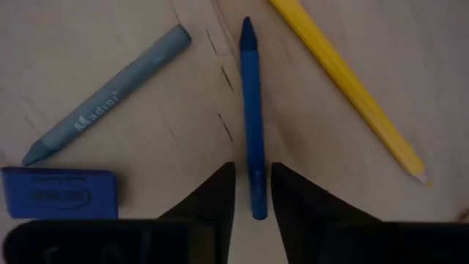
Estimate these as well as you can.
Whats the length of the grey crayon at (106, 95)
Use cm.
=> 9.0
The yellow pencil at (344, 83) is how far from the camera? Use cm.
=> 10.2
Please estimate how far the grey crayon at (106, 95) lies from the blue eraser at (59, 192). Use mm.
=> 46
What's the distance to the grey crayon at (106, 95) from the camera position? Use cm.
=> 9.7
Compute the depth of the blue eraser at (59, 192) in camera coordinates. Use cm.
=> 10.0
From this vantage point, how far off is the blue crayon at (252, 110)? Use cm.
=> 10.1
